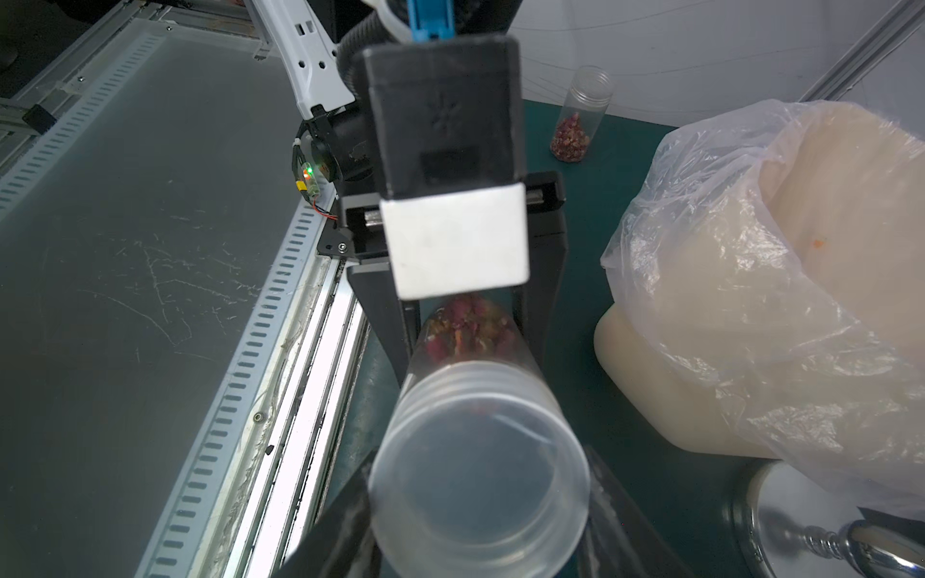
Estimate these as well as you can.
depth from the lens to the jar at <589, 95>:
49 cm.
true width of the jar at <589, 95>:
6 cm.
